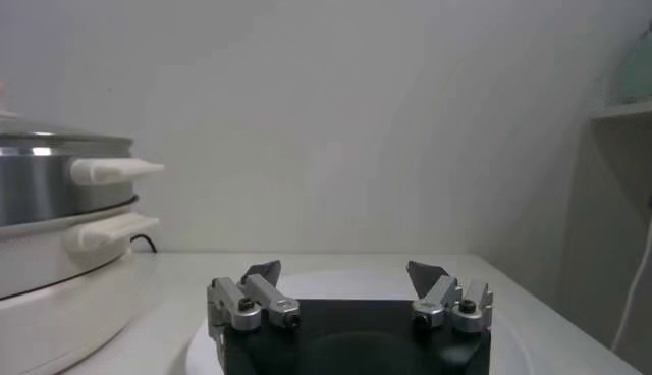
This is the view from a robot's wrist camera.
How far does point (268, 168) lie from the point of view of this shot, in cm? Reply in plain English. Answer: The depth is 65.0 centimeters.
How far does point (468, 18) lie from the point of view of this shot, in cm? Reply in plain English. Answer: The depth is 60.5 centimeters.
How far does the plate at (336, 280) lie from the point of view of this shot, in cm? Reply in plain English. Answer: The depth is 48.6 centimeters.
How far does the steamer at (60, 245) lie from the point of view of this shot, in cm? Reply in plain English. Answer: The depth is 28.9 centimeters.
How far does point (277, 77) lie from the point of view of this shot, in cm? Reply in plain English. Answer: The depth is 62.8 centimeters.
